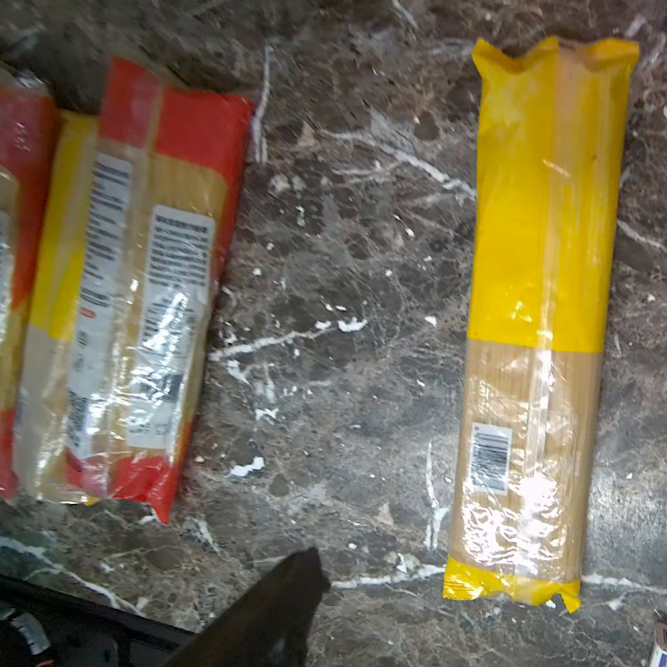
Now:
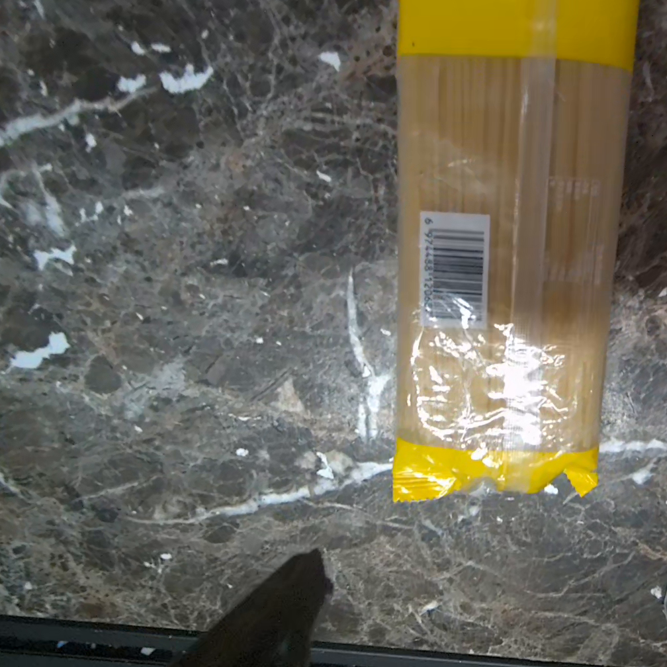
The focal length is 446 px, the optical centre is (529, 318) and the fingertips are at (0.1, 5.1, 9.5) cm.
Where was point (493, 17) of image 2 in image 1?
[519, 326]
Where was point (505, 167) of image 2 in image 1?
[522, 404]
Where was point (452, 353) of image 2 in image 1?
[485, 508]
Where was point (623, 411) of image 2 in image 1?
[602, 555]
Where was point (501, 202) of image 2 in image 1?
[519, 423]
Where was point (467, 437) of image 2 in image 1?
[491, 563]
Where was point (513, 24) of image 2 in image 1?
[529, 331]
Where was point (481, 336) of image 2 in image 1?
[503, 500]
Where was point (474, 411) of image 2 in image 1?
[497, 546]
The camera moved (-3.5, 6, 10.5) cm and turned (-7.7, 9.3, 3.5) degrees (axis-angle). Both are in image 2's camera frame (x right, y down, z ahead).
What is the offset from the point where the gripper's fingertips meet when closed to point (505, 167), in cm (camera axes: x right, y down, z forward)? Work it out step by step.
Same point in image 1: (522, 404)
Lens distortion: small, but non-square pixels can throw off triangulation
Depth ≈ 15.0 cm
Right of the camera ≈ -0.8 cm
Down from the camera ≈ -4.7 cm
Offset = (right, down, depth) - fingertips = (-0.8, -4.7, 15.0) - (0.1, 5.1, 9.5) = (-0.9, -9.8, 5.5) cm
If I closed now, would that point be between the fingertips? no
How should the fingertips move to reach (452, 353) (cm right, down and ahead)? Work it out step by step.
Same point in image 1: (485, 508)
Lens distortion: small, but non-square pixels can throw off triangulation
Depth ≈ 16.4 cm
Right of the camera = (x - centre x) * depth / focal length = (452 - 529) * 16.4 / 446 = -2.8 cm
Down from the camera = (y - centre y) * depth / focal length = (353 - 318) * 16.4 / 446 = 1.3 cm
Offset = (right, down, depth) - fingertips = (-2.8, 1.3, 16.4) - (0.1, 5.1, 9.5) = (-2.9, -3.8, 6.9) cm
If I closed now, would that point be between the fingertips? no
